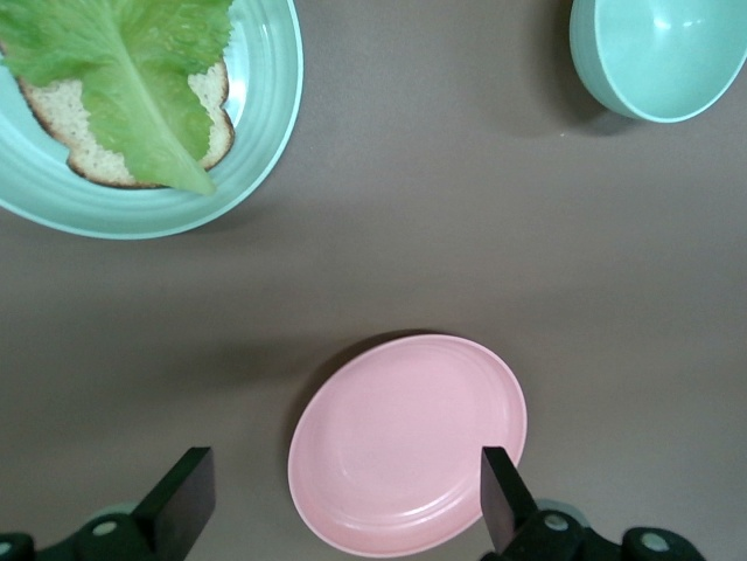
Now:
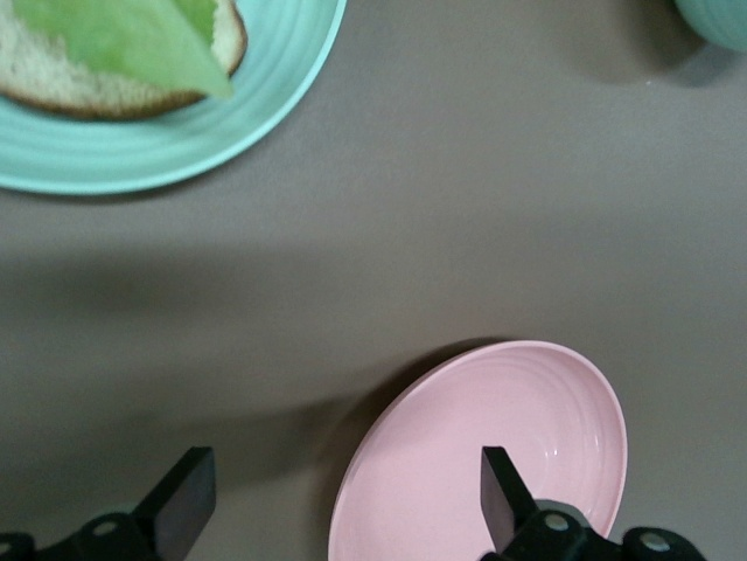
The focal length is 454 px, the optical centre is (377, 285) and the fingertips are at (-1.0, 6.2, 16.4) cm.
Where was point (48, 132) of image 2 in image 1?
[113, 197]
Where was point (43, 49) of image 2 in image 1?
[111, 154]
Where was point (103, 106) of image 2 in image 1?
[144, 184]
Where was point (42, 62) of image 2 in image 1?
[111, 160]
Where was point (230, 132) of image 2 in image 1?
[224, 194]
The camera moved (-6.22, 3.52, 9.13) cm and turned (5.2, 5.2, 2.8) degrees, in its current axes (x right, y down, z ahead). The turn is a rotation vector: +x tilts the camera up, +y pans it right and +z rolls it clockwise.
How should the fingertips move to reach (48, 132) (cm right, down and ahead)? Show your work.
In image 1: (113, 197)
Lens distortion: small
With the camera's turn undone = (113, 197) rotated by (-5.2, -5.2, -2.8) degrees = (55, 250)
Shift in y = 250 - 132 = 118 px
Pixels from centre = 250 - 285 = -35 px
Depth = (focal length · move down - pixels from centre · move ahead) / shift = (454 · 3.52 - (-35) · 9.13) / 118 = (1598.08 - (-319.55)) / 118 = 1917.63 / 118 = 16.3 cm
Right of the camera ≈ -12.0 cm
Down from the camera ≈ -5.6 cm
Offset = (right, down, depth) - fingertips = (-12.0, -5.6, 16.3) - (-1.0, 6.2, 16.4) = (-11.0, -11.8, -0.1) cm
Would closing now pinch that exact spot? no
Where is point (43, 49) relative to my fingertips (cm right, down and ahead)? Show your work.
In image 1: (111, 154)
Lens distortion: small
With the camera's turn undone = (111, 154) rotated by (-5.2, -5.2, -2.8) degrees = (53, 206)
Shift in y = 206 - 49 = 157 px
Pixels from centre = 206 - 285 = -79 px
Depth = (focal length · move down - pixels from centre · move ahead) / shift = (454 · 3.52 - (-79) · 9.13) / 157 = (1598.08 - (-721.27)) / 157 = 2319.35 / 157 = 14.8 cm
Right of the camera ≈ -11.0 cm
Down from the camera ≈ -7.8 cm
Offset = (right, down, depth) - fingertips = (-11.0, -7.8, 14.8) - (-1.0, 6.2, 16.4) = (-10.0, -14.0, -1.6) cm
Would closing now pinch that exact spot? no
